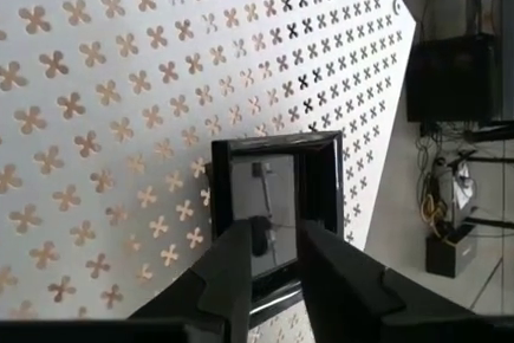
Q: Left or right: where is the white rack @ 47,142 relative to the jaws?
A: Left
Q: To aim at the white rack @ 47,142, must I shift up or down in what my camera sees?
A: Up
